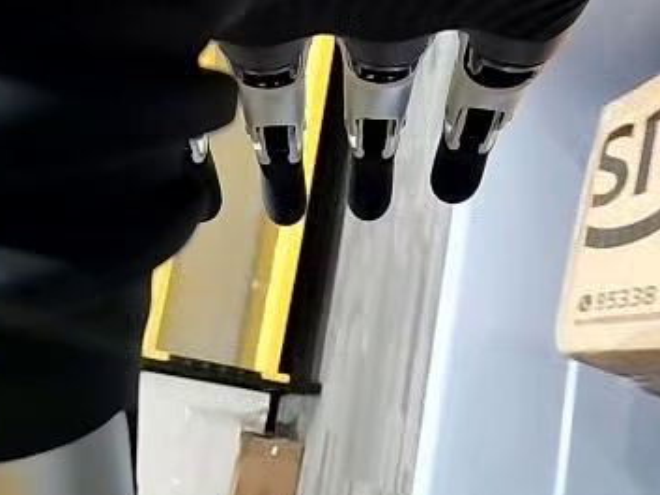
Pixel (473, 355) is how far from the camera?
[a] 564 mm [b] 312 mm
b
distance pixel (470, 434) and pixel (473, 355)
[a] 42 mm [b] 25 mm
a
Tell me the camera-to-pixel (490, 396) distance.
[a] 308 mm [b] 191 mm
a
